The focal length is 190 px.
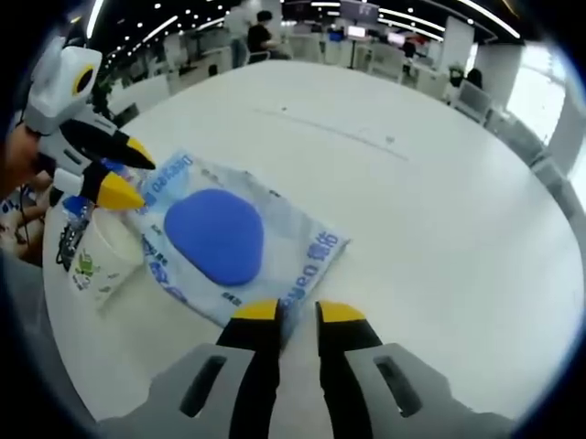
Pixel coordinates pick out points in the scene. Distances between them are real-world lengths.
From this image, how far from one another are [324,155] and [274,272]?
16.3 cm

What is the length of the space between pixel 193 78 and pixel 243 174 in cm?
507.3

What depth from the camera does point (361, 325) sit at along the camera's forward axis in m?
0.075

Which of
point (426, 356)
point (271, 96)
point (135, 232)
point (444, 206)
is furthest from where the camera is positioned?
point (271, 96)

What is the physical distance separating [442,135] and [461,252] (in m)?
0.305

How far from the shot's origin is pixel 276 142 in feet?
0.844

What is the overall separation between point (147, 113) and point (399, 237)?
0.709 m

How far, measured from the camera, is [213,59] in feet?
10.024

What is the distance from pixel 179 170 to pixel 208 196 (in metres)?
0.057

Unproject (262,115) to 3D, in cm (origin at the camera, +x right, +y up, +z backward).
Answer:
(-6.3, 18.1, -31.4)

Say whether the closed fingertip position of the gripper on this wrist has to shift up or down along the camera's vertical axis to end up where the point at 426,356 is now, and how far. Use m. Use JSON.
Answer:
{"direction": "down", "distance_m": 0.058}

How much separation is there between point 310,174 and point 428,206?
146 mm

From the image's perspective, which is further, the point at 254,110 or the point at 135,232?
the point at 254,110

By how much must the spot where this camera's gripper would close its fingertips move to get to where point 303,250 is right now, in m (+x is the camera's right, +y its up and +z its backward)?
(-0.006, 0.029, -0.022)

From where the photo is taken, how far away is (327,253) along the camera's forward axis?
0.471 feet

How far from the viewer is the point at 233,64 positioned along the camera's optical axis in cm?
251.2

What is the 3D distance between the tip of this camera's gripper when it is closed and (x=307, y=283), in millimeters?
10

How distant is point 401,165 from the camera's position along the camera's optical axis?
0.761 feet

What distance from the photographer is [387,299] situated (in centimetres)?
13.3

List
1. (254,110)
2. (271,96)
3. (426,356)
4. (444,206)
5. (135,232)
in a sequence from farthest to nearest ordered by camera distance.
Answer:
(271,96) → (254,110) → (444,206) → (135,232) → (426,356)

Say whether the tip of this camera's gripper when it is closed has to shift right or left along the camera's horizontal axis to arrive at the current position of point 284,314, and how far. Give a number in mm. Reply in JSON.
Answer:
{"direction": "left", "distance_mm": 20}

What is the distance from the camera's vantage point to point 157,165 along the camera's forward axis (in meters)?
0.239

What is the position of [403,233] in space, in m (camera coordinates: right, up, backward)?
(0.103, -0.017, -0.169)

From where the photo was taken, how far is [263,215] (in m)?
0.168

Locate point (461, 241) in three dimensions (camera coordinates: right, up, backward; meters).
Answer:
(0.186, -0.030, -0.161)

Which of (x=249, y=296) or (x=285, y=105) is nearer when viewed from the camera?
(x=249, y=296)

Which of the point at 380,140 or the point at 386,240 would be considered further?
the point at 380,140
